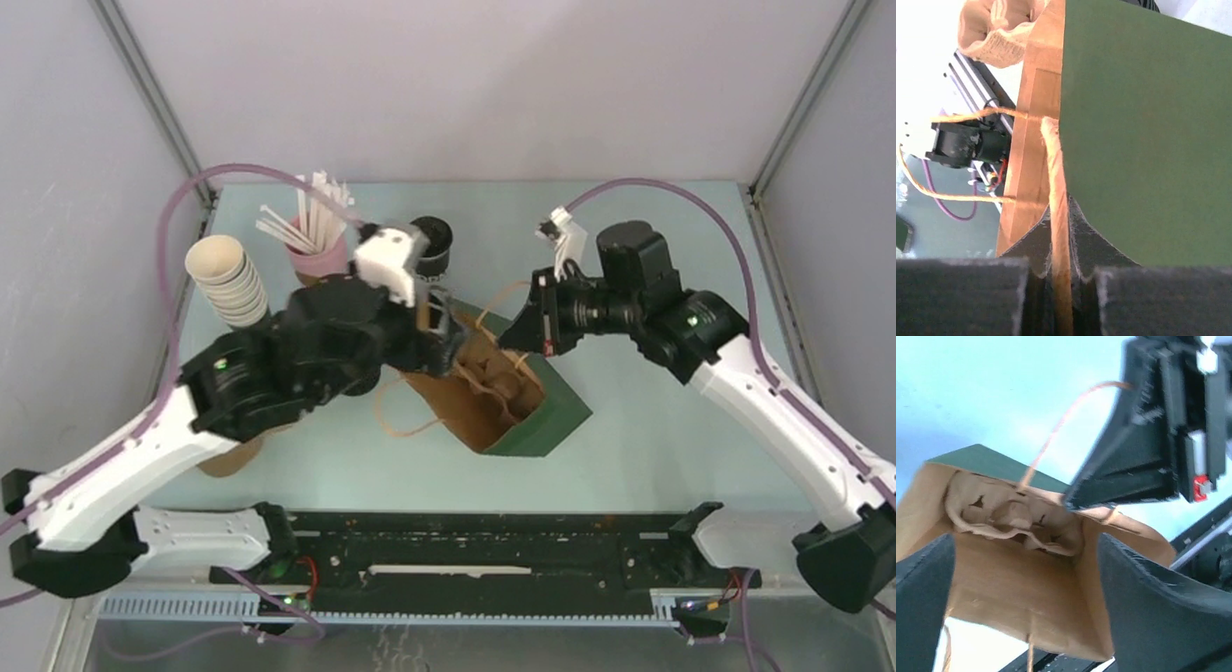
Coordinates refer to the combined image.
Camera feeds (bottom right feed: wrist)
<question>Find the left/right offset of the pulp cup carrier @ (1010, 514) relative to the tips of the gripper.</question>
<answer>left 2.3 centimeters</answer>
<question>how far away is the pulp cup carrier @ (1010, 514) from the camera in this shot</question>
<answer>43.2 centimeters</answer>
